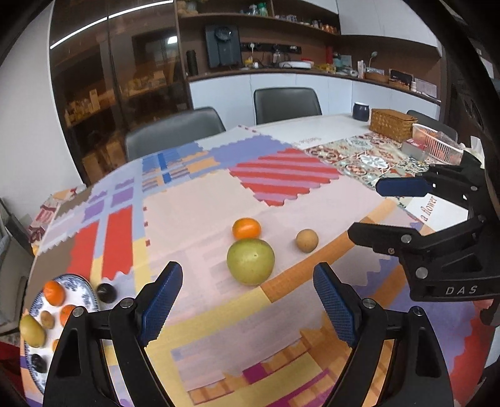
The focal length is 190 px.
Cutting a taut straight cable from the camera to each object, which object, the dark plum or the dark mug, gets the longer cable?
the dark mug
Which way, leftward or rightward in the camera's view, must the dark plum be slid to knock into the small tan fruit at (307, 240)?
rightward
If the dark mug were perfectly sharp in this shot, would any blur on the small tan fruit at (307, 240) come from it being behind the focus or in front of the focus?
in front of the focus
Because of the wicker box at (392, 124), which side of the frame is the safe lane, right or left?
left
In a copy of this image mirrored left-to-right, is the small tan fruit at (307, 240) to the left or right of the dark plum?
left
